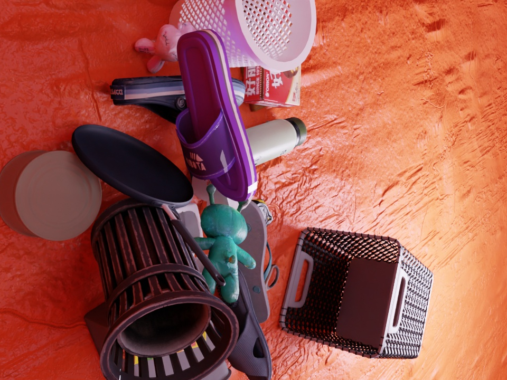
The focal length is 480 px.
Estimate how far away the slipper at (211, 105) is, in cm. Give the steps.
Edges: (188, 32), (232, 200)
True size across the view ~ 26.1 cm
Apparent size = sqrt((232 - 188)**2 + (200 - 32)**2) = 174 px
Depth = focal length * true size / apparent size = 480 * 26.1 / 174 = 72.0 cm
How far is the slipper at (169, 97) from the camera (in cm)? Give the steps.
Edges: (110, 97), (244, 97)
True size across the view ~ 22.7 cm
Apparent size = 244 - 110 = 134 px
Depth = focal length * true size / apparent size = 480 * 22.7 / 134 = 81.3 cm
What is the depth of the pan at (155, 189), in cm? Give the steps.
Edges: (72, 142), (223, 278)
True size across the view ~ 28.5 cm
Apparent size = sqrt((223 - 72)**2 + (278 - 142)**2) = 203 px
Depth = focal length * true size / apparent size = 480 * 28.5 / 203 = 67.4 cm
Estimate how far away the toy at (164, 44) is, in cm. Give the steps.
Edges: (139, 52), (190, 22)
True size across the view ~ 9.6 cm
Apparent size = sqrt((190 - 139)**2 + (52 - 22)**2) = 59 px
Depth = focal length * true size / apparent size = 480 * 9.6 / 59 = 78.1 cm
